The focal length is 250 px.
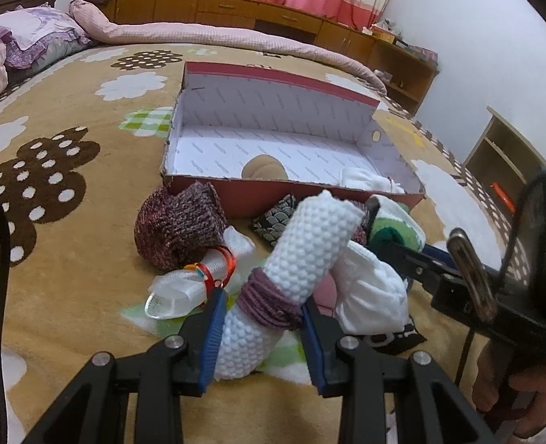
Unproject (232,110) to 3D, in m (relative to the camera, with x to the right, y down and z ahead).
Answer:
(-0.052, -0.147, 0.301)

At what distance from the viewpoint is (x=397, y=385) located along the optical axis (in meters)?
0.06

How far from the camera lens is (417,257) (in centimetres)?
15.0

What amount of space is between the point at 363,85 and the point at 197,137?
942mm

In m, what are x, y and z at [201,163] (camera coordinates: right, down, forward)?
(-0.076, -0.064, 0.253)

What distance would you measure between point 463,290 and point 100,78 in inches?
28.49

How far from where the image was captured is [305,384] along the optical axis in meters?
0.14

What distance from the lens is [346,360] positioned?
0.07 m

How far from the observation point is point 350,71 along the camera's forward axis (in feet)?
3.36

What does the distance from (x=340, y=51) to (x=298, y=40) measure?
1.359 feet

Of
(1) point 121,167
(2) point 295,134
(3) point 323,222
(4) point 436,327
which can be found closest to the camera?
(3) point 323,222

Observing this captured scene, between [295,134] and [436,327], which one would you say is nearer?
[436,327]

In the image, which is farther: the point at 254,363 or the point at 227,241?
the point at 227,241

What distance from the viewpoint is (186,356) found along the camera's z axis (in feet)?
0.23

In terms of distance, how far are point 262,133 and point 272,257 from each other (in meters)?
0.26

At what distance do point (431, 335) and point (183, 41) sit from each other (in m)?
1.17

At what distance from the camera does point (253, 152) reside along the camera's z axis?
28.6cm

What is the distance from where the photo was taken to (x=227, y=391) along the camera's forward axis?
12.2 centimetres

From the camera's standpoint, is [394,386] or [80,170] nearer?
[394,386]

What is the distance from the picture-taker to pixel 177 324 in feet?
0.47

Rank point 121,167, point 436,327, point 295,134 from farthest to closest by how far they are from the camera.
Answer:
point 295,134
point 121,167
point 436,327

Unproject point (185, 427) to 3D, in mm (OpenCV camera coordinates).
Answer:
(-49, 119, 100)

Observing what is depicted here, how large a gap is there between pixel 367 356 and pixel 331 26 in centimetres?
257.8
